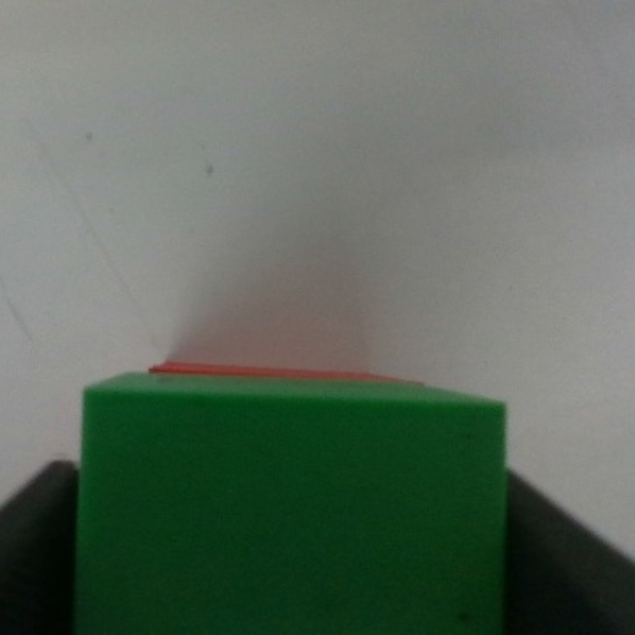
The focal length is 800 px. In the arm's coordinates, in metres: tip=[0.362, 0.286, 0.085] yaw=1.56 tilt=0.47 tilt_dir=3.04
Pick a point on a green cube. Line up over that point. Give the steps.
Green cube: pixel (291, 500)
Where the gripper would land: (261, 536)
Offset right in the image ≈ 0.001 m
Offset up in the image ≈ 0.008 m
Image right, in the arm's axes = (cos(yaw), sin(yaw)) = (cos(1.56), sin(1.56)) = (0.011, 1.000)
Image up, in the arm's axes = (-sin(yaw), cos(yaw)) = (-1.000, 0.011)
Move = offset right × image right + offset up × image up = 0.001 × (0.011, 1.000) + 0.008 × (-1.000, 0.011) = (-0.008, 0.001) m
Goal = tip + move = (0.362, 0.286) + (-0.008, 0.001) = (0.354, 0.287) m
Length of the move = √((-0.008)² + 0.001²) = 0.008 m
Lined up to begin with (within 0.02 m)? 0.008 < 0.02, so yes
